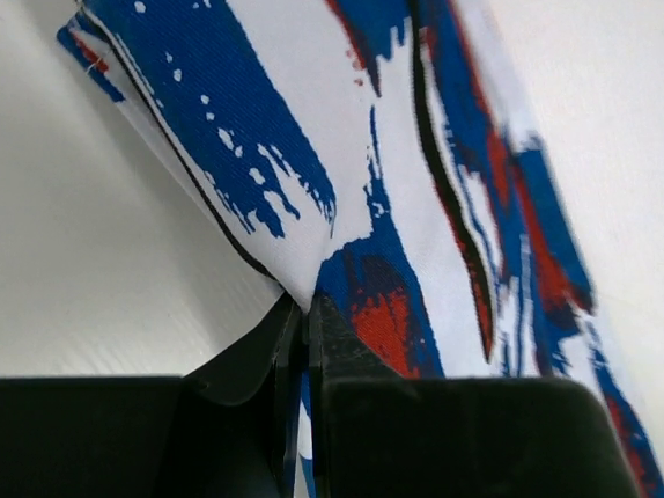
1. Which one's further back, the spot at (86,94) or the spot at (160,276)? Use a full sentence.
Between the spot at (86,94) and the spot at (160,276), the one lying at greater depth is the spot at (160,276).
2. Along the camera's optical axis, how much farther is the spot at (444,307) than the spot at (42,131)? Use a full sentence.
Behind the spot at (42,131), at a greater camera distance, sits the spot at (444,307), by 77 millimetres.
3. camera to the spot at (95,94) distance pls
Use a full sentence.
The spot at (95,94) is at a depth of 151 millimetres.
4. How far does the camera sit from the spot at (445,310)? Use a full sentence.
The spot at (445,310) is at a depth of 226 millimetres.
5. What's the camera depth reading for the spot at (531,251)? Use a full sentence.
The spot at (531,251) appears at a camera distance of 238 millimetres.
